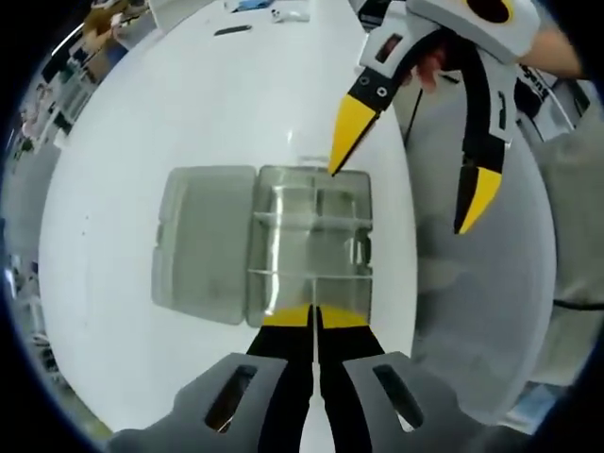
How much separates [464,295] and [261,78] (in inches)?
18.65

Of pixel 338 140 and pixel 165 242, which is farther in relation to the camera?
pixel 165 242

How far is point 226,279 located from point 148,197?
0.191 metres

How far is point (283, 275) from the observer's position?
0.220 metres

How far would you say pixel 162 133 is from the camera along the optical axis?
260 millimetres

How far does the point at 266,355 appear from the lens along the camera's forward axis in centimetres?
6.2

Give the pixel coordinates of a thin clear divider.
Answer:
(314,283)

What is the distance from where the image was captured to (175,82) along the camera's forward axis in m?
0.298

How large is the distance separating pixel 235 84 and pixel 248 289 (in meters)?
0.348

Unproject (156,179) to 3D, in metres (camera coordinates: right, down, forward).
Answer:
(-0.240, -0.063, 0.239)

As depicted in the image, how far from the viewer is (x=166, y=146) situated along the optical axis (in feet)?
0.832

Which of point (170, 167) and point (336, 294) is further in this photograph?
point (170, 167)

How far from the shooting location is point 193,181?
21.4 cm

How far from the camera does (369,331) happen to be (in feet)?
0.250

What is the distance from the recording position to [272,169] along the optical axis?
203mm

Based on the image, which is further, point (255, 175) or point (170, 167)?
point (170, 167)

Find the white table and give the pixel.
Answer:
(142, 123)

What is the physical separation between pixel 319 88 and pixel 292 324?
35.0 centimetres

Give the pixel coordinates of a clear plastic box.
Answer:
(311, 241)

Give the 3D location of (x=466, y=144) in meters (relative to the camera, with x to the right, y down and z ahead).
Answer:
(0.109, -0.053, 0.101)
